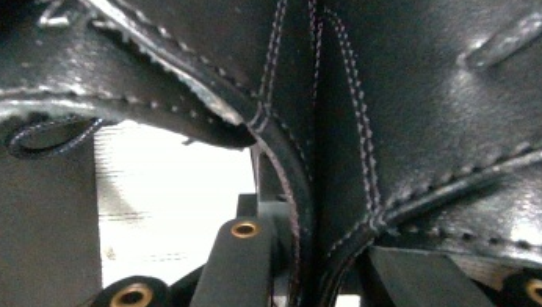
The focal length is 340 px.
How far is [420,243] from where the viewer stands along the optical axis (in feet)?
0.199

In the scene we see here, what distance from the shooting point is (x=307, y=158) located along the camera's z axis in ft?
0.240

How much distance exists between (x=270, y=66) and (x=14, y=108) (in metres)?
0.044

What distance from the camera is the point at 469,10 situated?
66 mm

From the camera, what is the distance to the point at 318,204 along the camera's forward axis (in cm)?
7.6

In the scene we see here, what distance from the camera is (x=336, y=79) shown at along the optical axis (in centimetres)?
8.1

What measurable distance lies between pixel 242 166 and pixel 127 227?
0.099m

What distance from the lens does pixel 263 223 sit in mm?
77

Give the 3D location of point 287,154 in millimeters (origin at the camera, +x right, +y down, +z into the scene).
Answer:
(3, 0, 68)

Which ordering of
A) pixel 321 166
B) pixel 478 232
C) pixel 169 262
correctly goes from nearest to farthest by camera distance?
pixel 478 232, pixel 321 166, pixel 169 262

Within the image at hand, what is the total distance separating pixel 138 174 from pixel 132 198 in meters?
0.019

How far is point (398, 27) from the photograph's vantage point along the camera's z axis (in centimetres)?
7.3

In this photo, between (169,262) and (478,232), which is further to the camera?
(169,262)

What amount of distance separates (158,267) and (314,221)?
8.41 inches

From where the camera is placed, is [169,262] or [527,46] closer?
[527,46]

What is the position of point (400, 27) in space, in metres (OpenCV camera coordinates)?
(0.028, -0.027, 0.073)

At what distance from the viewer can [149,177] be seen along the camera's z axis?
24.3 centimetres

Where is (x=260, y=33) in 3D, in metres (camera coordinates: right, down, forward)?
(-0.002, -0.024, 0.069)

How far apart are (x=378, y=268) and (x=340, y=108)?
0.035m

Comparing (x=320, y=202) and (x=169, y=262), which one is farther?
(x=169, y=262)

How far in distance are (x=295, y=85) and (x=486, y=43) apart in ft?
0.122

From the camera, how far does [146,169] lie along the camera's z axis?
0.795ft

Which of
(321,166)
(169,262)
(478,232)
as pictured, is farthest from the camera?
(169,262)
